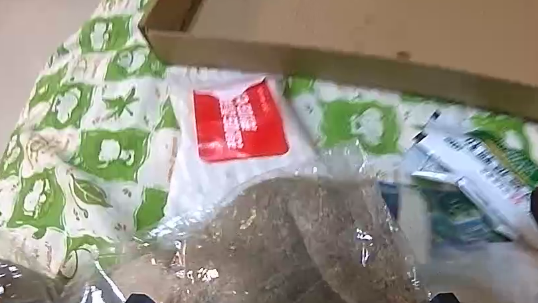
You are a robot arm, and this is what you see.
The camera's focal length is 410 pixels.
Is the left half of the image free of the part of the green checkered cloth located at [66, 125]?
No
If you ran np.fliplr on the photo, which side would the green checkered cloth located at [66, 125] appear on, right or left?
Right
